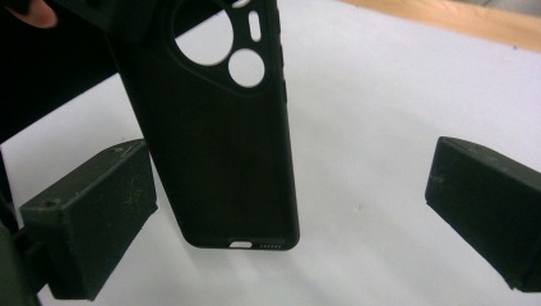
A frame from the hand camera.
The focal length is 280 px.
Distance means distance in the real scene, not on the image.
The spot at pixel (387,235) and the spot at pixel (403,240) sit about 11mm from each other.
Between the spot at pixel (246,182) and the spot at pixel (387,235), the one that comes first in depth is the spot at pixel (246,182).
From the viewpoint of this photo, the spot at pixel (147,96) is 135mm away.
